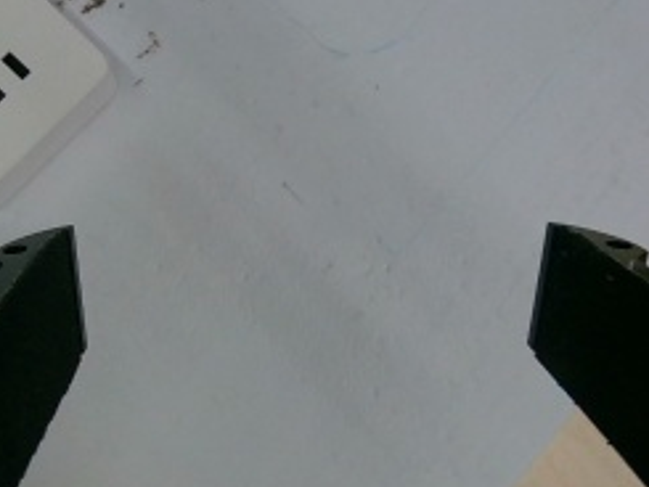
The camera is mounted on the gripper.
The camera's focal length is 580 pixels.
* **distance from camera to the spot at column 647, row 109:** 12.8 inches
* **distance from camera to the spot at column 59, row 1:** 9.9 inches
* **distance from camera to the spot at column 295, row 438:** 10.7 inches
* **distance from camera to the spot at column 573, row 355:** 3.9 inches
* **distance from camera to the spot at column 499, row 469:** 11.7 inches
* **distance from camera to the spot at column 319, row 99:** 11.0 inches
